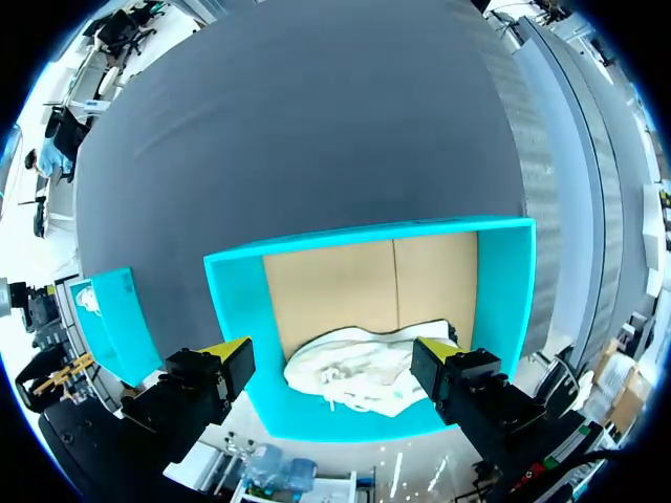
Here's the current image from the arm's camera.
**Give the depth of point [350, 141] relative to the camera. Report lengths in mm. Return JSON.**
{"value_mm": 307}

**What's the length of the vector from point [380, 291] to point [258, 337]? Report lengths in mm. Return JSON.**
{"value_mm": 197}

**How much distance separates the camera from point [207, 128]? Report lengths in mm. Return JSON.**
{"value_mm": 324}

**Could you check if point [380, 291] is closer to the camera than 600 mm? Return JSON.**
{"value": true}

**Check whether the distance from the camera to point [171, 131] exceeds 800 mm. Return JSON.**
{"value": false}

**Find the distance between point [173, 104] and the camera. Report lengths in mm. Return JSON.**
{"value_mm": 319}

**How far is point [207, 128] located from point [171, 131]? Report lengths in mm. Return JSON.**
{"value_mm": 117}

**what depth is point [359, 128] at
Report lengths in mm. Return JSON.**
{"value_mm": 301}

